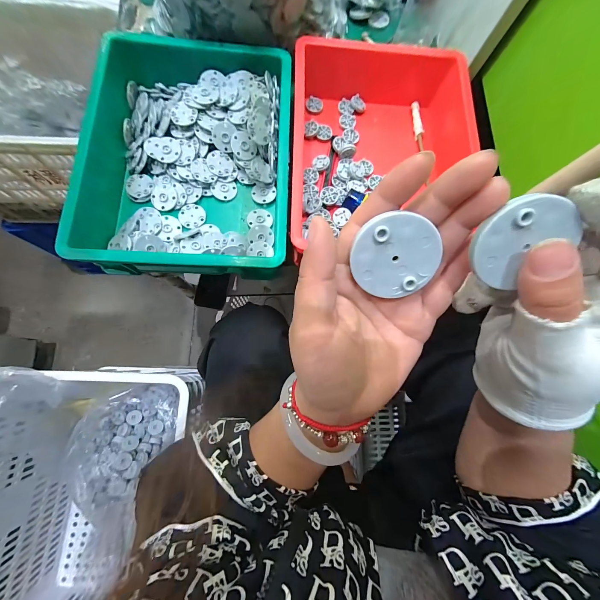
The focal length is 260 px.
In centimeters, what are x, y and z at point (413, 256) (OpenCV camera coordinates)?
(5.5, -2.1, 12.9)

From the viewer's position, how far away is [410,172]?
4.43 inches

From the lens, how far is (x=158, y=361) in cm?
108.7

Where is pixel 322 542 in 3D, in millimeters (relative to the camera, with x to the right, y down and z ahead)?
(17, 181, 197)

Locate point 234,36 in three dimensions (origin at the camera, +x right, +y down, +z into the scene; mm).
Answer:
(-98, -396, 398)

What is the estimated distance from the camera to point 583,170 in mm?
269

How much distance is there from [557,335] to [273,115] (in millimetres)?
439

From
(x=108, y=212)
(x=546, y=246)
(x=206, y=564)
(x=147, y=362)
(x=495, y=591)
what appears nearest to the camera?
(x=546, y=246)

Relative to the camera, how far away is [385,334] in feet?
0.509

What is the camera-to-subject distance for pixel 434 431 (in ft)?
1.187

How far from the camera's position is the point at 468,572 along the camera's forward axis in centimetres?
18.0

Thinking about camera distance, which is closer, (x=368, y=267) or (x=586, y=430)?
(x=368, y=267)

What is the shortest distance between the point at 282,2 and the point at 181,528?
24.72 inches

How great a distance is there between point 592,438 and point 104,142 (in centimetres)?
71.2

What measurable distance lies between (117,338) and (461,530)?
1.232 m

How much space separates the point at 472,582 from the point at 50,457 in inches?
32.78

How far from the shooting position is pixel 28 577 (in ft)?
1.928

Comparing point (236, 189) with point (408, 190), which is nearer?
point (408, 190)

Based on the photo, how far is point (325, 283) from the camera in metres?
0.123

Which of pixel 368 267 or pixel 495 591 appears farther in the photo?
pixel 495 591

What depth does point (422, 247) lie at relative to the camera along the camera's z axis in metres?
0.127

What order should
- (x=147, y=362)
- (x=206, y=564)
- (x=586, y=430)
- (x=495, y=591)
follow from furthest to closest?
(x=147, y=362) → (x=586, y=430) → (x=206, y=564) → (x=495, y=591)

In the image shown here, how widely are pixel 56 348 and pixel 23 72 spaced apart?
0.898 metres
